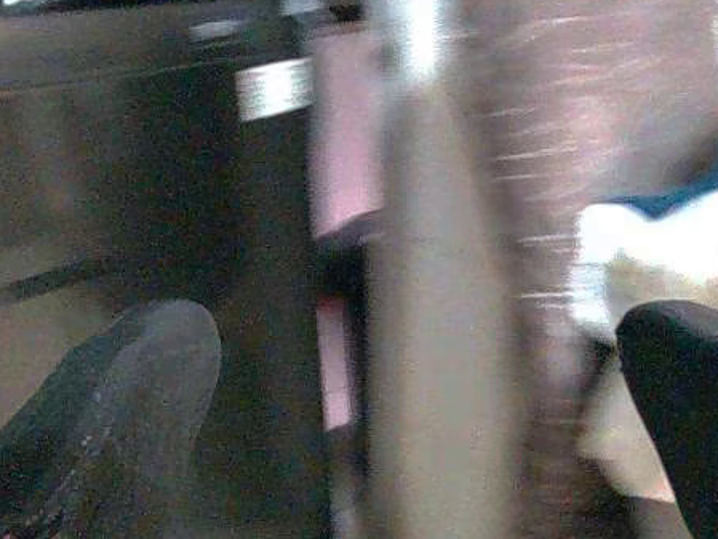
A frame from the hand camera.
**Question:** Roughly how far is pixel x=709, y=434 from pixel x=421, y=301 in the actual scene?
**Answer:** approximately 747 millimeters

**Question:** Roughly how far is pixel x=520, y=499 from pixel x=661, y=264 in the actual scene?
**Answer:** approximately 248 millimeters

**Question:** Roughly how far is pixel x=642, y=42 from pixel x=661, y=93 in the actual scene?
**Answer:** approximately 48 millimeters

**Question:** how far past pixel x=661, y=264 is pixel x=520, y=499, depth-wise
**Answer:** approximately 137 millimeters

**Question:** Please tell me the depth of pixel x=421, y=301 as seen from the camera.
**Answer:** approximately 825 millimeters

